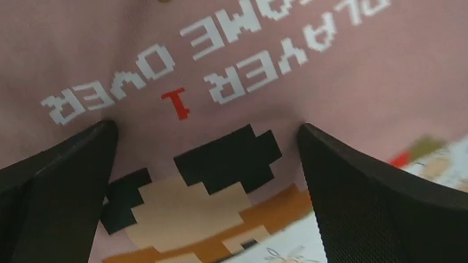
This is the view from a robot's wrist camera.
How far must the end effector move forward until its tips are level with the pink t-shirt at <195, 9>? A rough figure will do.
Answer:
0.02 m more.
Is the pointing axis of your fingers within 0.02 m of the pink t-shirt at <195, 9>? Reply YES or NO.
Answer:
NO.
